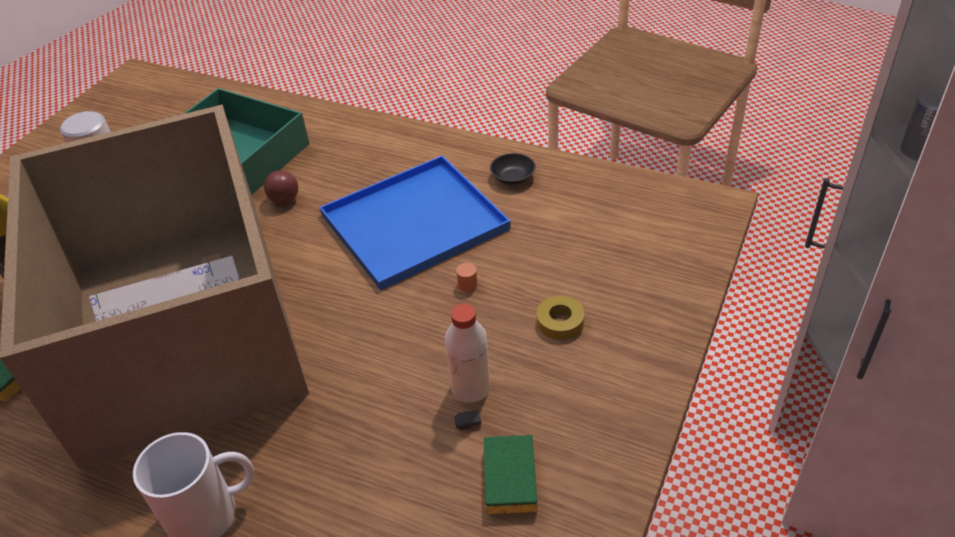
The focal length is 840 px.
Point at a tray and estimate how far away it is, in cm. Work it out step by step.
Pixel: (413, 221)
Opposite edges: (348, 249), (476, 189)
Span in the image = √((476 − 348)² + (249 − 189)²) = 141 px
Physical span ≈ 24.2 cm
Depth = focal length × physical span / span in the image = 840 × 24.2 / 141 = 144.2 cm
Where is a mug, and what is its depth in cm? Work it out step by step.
Pixel: (195, 501)
Opposite edges: (134, 465), (235, 508)
Span in the image = √((235 − 134)² + (508 − 465)²) = 110 px
Physical span ≈ 12.8 cm
Depth = focal length × physical span / span in the image = 840 × 12.8 / 110 = 97.7 cm
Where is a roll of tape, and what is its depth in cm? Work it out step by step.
Pixel: (560, 327)
Opposite edges: (536, 317), (583, 317)
Span in the image = 583 − 536 = 47 px
Physical span ≈ 6.6 cm
Depth = focal length × physical span / span in the image = 840 × 6.6 / 47 = 118.0 cm
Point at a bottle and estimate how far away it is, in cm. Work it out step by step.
Pixel: (467, 355)
Opposite edges: (447, 355), (487, 350)
Span in the image = √((487 − 447)² + (355 − 350)²) = 40 px
Physical span ≈ 5.0 cm
Depth = focal length × physical span / span in the image = 840 × 5.0 / 40 = 105.0 cm
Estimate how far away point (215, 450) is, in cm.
107.7
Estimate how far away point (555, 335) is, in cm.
117.1
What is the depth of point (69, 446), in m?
1.038
